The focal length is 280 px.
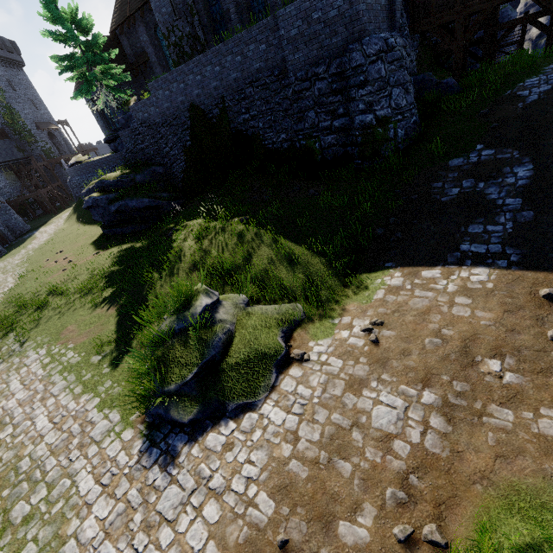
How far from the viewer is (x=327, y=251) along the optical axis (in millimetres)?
8961

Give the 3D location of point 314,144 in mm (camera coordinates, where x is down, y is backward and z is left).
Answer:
(-6162, -12930, -1798)

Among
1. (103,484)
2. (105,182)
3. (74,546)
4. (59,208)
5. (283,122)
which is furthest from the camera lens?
(59,208)

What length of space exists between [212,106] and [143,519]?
17.6 m

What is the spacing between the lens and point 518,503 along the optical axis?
3.49 metres

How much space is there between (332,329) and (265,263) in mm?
3673

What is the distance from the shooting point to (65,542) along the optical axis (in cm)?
463

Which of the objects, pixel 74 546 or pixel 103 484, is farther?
pixel 103 484

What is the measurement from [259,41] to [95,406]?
15.3 meters

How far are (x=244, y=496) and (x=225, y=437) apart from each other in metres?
1.11

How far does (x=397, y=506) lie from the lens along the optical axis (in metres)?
3.86

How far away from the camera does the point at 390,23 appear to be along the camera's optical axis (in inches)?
476

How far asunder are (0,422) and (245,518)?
25.2ft

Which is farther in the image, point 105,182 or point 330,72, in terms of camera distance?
point 105,182

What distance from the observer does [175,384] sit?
6.00 m

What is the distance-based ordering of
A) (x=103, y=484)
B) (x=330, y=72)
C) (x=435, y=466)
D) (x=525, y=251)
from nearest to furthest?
(x=435, y=466) → (x=103, y=484) → (x=525, y=251) → (x=330, y=72)

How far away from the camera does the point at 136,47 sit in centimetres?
2527

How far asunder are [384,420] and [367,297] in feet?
10.5

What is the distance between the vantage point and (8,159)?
3806 centimetres

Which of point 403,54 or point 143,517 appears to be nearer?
point 143,517

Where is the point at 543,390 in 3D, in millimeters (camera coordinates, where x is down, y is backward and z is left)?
(1795, -4336, -4180)

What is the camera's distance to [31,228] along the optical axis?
106 feet

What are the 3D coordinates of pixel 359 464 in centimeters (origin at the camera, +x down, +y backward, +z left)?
(297, -437, -130)
